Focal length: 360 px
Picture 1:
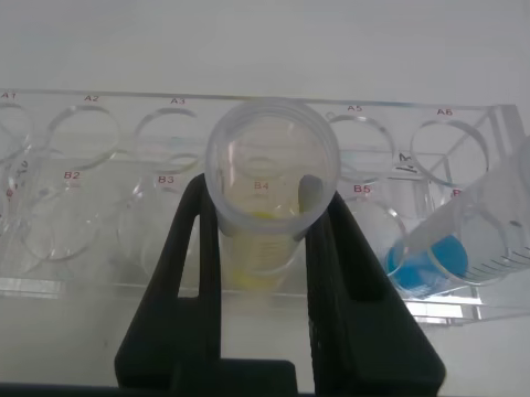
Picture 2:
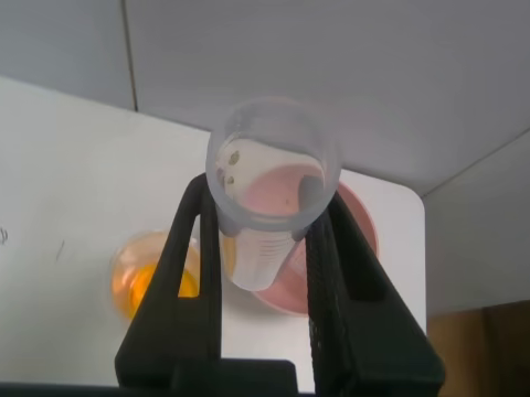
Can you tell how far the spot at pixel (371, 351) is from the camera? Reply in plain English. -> The spot at pixel (371, 351) appears at a camera distance of 7.0 cm.
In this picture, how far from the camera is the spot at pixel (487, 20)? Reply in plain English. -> The z-distance from the camera to the spot at pixel (487, 20) is 27.7 cm.
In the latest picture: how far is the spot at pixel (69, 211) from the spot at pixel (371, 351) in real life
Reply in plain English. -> Going straight from the spot at pixel (371, 351) to the spot at pixel (69, 211) covers 37.9 cm.
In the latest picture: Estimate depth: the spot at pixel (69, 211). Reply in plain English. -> Looking through the camera, the spot at pixel (69, 211) is about 36.8 cm away.
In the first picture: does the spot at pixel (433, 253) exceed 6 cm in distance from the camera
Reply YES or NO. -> YES
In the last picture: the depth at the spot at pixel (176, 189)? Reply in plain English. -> Along the camera's viewing axis, the spot at pixel (176, 189) is 41.1 cm out.
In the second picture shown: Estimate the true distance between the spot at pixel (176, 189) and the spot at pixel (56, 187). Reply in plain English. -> The real-world distance between the spot at pixel (176, 189) and the spot at pixel (56, 187) is approximately 13.2 cm.
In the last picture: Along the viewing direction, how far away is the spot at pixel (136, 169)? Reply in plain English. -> Seen from the camera, the spot at pixel (136, 169) lies at a depth of 40.8 cm.
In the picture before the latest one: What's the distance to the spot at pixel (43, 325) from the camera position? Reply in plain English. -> By my estimate, the spot at pixel (43, 325) is 17.1 cm from the camera.
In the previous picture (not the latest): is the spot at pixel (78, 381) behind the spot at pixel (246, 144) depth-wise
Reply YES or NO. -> YES
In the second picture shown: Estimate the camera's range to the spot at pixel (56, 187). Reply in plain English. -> The camera sees the spot at pixel (56, 187) at a depth of 37.5 cm.
